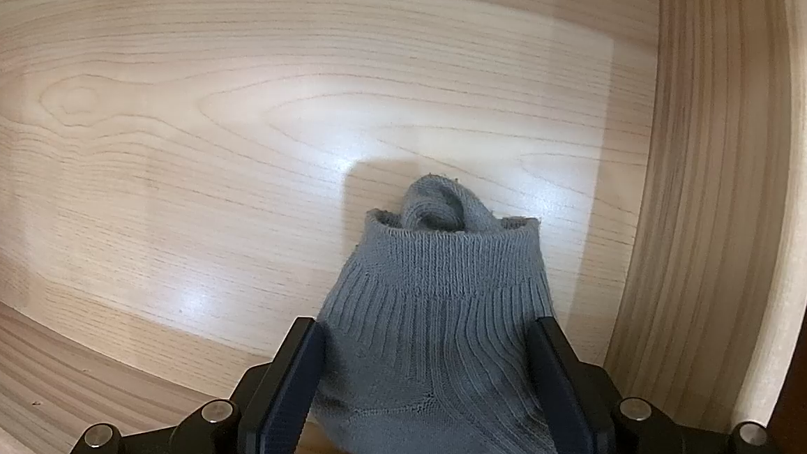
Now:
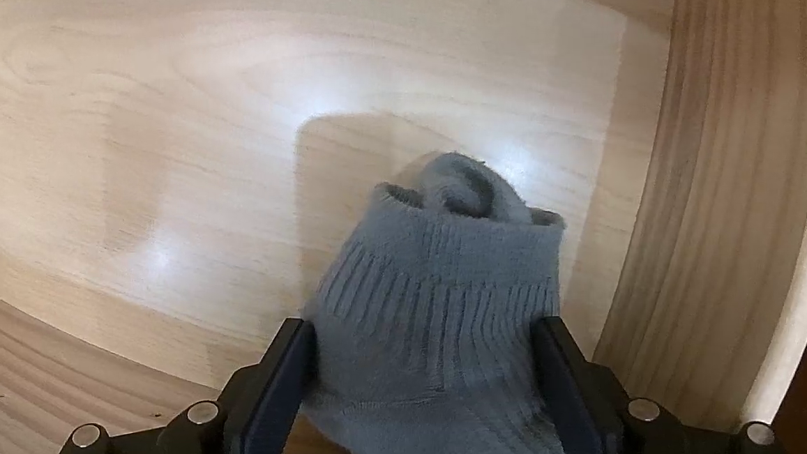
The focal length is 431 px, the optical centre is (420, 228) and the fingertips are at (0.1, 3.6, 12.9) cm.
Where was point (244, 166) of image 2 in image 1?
[267, 197]
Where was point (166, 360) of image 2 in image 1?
[197, 377]
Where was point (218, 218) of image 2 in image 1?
[245, 246]
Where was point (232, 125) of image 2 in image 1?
[255, 161]
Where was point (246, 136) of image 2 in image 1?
[269, 171]
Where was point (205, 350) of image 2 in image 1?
[234, 368]
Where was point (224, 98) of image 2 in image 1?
[247, 137]
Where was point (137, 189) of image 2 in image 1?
[169, 220]
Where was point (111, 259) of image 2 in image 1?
[146, 284]
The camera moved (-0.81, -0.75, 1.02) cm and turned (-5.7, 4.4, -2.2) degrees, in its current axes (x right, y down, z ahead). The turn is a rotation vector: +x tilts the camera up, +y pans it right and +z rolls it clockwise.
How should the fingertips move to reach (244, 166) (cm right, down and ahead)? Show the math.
Match in image 1: (267, 197)
Lens distortion: too large to triangulate
Depth by eye: about 13.9 cm
Right of the camera: about -6.1 cm
Down from the camera: about -2.1 cm
Offset = (right, down, depth) - fingertips = (-6.1, -2.1, 13.9) - (0.1, 3.6, 12.9) = (-6.2, -5.7, 1.0) cm
Between the fingers? no
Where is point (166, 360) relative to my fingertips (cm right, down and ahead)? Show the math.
Match in image 1: (197, 377)
Lens distortion: too large to triangulate
Depth by eye: about 15.5 cm
Right of the camera: about -10.9 cm
Down from the camera: about 5.7 cm
Offset = (right, down, depth) - fingertips = (-10.9, 5.7, 15.5) - (0.1, 3.6, 12.9) = (-11.0, 2.1, 2.6) cm
Between the fingers? no
